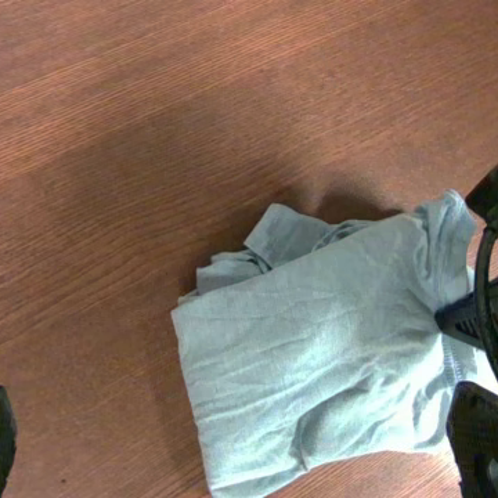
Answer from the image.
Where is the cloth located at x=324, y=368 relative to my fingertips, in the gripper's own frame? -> right by 58 millimetres, down by 125 millimetres, forward by 157 millimetres
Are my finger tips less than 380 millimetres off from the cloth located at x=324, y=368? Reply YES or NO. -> YES
